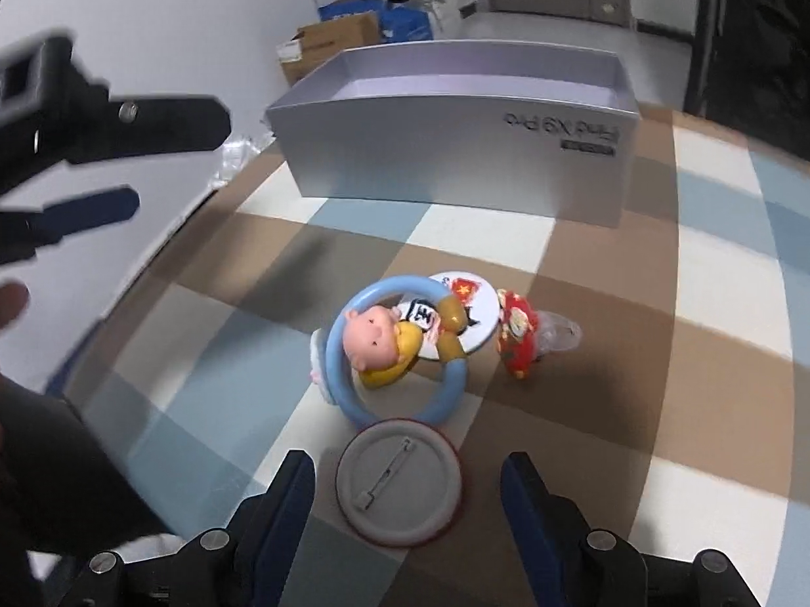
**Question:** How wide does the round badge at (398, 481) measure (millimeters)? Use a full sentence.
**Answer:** The real-world width of the round badge at (398, 481) is close to 40mm.

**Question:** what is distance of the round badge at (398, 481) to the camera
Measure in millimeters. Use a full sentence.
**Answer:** The round badge at (398, 481) has a depth from the camera of 123mm.

